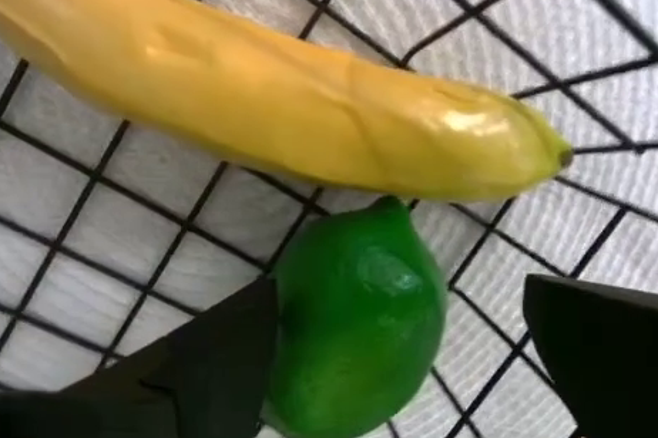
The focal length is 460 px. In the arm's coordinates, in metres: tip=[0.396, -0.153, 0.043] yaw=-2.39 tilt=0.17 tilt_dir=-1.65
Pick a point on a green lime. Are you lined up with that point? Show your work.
Green lime: pixel (355, 320)
Spot straight below the gripper: (404, 293)
Error right in the image ~ -0.012 m
Error up in the image ~ -0.005 m
Image right, in the arm's axes = (cos(yaw), sin(yaw)) = (cos(-2.39), sin(-2.39)) = (-0.731, -0.683)
Image up, in the arm's axes = (-sin(yaw), cos(yaw)) = (0.683, -0.731)
Move = error right * image right + error up * image up = -0.012 * (-0.731, -0.683) + (-0.005) * (0.683, -0.731) = (0.005, 0.012) m
New position = tip + move = (0.396, -0.153) + (0.005, 0.012) = (0.401, -0.141) m
Distance to move = sqrt(0.005**2 + 0.012**2) = 0.013 m
Lined up (within 0.02 m)? 0.013 < 0.02, so yes
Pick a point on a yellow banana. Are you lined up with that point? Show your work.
Yellow banana: pixel (252, 80)
Spot straight below the gripper: (404, 293)
Error right in the image ~ -0.033 m
Error up in the image ~ 0.048 m
Image right, in the arm's axes = (cos(yaw), sin(yaw)) = (cos(-2.39), sin(-2.39)) = (-0.731, -0.683)
Image up, in the arm's axes = (-sin(yaw), cos(yaw)) = (0.683, -0.731)
Move = error right * image right + error up * image up = -0.033 * (-0.731, -0.683) + 0.048 * (0.683, -0.731) = (0.057, -0.013) m
New position = tip + move = (0.396, -0.153) + (0.057, -0.013) = (0.453, -0.166) m
Distance to move = sqrt(0.057**2 + (-0.013)**2) = 0.058 m
Lined up (within 0.02 m)? 0.058 >= 0.02, so no
